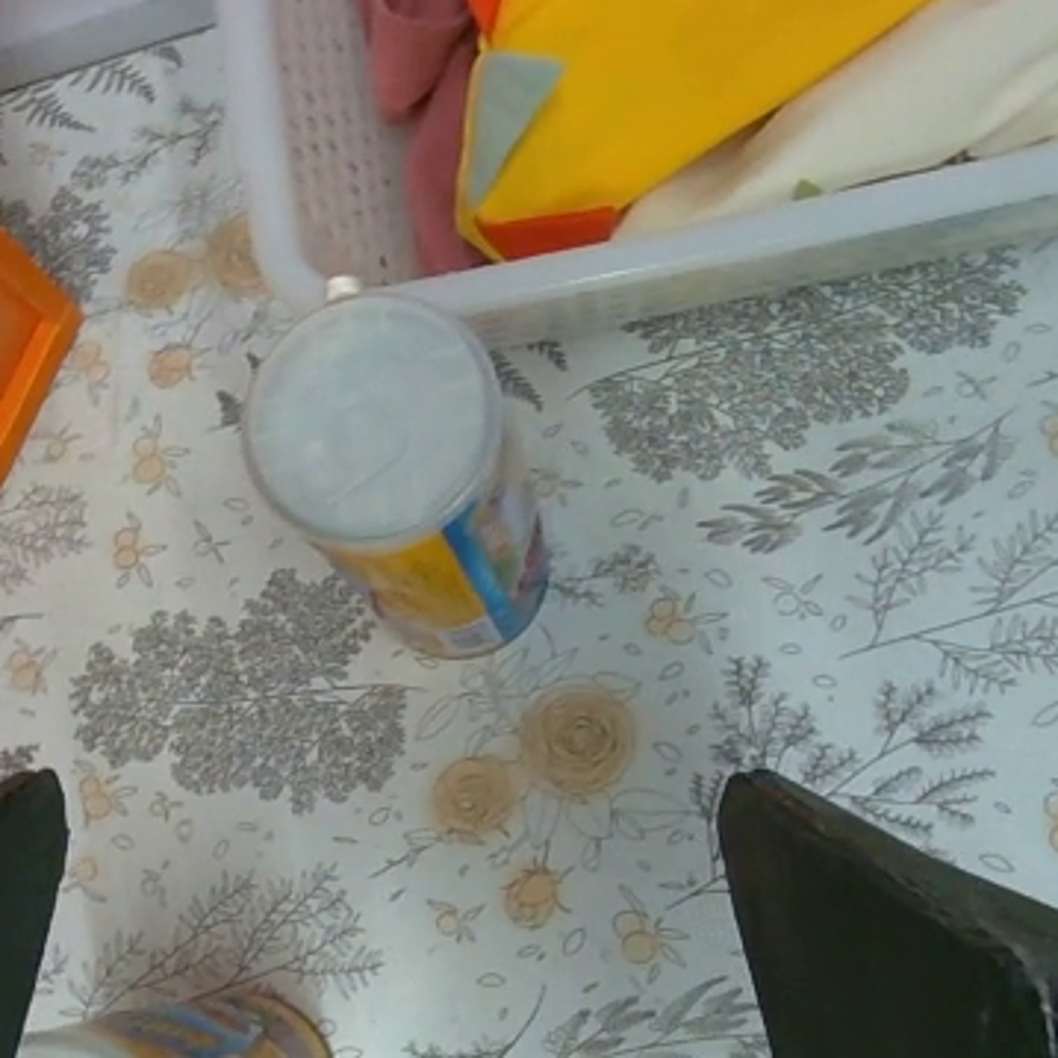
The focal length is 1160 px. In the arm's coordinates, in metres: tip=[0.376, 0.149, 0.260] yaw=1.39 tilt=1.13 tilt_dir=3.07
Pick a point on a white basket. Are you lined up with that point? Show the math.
White basket: pixel (319, 160)
Going straight down, the gripper lands at: (571, 882)
Offset right in the image ≈ -0.065 m
Offset up in the image ≈ 0.228 m
Image right, in the arm's axes = (cos(yaw), sin(yaw)) = (cos(1.39), sin(1.39)) = (0.180, 0.984)
Image up, in the arm's axes = (-sin(yaw), cos(yaw)) = (-0.984, 0.180)
Move = offset right · image right + offset up · image up = -0.065 · (0.180, 0.984) + 0.228 · (-0.984, 0.180) = (-0.236, -0.023) m
Target = tip + move = (0.376, 0.149) + (-0.236, -0.023) = (0.140, 0.126) m
Length of the move = √((-0.236)² + (-0.023)²) = 0.237 m
Lined up (within 0.02 m)? 0.237 ≥ 0.02, so no
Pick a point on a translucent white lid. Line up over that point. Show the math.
Translucent white lid: pixel (372, 417)
Going straight down, the gripper lands at: (571, 882)
Offset right in the image ≈ -0.032 m
Offset up in the image ≈ 0.106 m
Image right, in the arm's axes = (cos(yaw), sin(yaw)) = (cos(1.39), sin(1.39)) = (0.180, 0.984)
Image up, in the arm's axes = (-sin(yaw), cos(yaw)) = (-0.984, 0.180)
Move = offset right · image right + offset up · image up = -0.032 · (0.180, 0.984) + 0.106 · (-0.984, 0.180) = (-0.110, -0.012) m
Target = tip + move = (0.376, 0.149) + (-0.110, -0.012) = (0.266, 0.137) m
Length of the move = √((-0.110)² + (-0.012)²) = 0.111 m
Already lined up (within 0.02 m)? 0.111 ≥ 0.02, so no
